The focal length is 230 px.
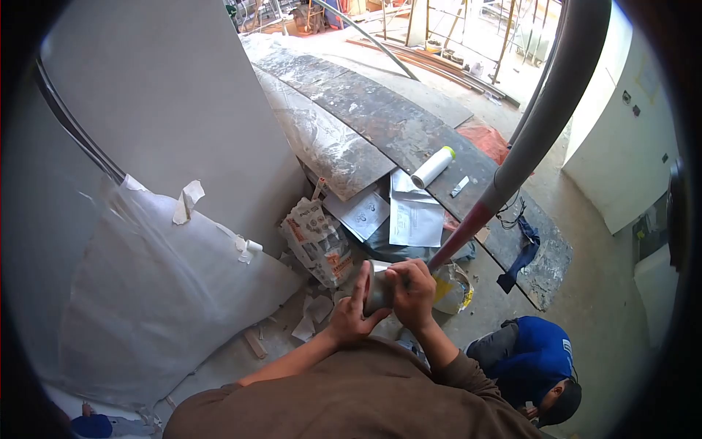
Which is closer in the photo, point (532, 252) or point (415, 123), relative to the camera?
point (532, 252)

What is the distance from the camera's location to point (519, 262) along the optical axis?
506mm

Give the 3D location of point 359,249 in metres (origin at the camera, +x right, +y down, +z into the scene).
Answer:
(0.099, 0.188, 1.227)

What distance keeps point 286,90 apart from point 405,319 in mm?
1541

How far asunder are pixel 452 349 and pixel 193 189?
851mm

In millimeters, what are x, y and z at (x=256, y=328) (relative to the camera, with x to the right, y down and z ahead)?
(-594, 789, 1343)

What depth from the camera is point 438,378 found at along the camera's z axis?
0.290 meters

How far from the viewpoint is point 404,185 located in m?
1.029

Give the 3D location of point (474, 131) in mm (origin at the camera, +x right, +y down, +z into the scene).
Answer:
(843, -538, 1186)

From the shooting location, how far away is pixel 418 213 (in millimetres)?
1030

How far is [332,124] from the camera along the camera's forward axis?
1.208 metres

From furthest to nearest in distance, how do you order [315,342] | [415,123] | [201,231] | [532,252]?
1. [415,123]
2. [201,231]
3. [532,252]
4. [315,342]

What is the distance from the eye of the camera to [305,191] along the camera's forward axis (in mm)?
1186

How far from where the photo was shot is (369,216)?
1063 millimetres

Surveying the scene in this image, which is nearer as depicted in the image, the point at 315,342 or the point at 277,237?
the point at 315,342

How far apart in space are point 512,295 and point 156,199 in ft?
6.486

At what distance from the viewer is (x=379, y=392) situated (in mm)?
221

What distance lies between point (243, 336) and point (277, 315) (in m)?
0.342

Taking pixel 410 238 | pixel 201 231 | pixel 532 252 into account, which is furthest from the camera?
pixel 410 238

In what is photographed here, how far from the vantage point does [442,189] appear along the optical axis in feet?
2.123

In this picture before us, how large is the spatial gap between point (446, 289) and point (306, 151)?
40.59 inches

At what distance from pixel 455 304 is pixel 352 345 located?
0.894 meters
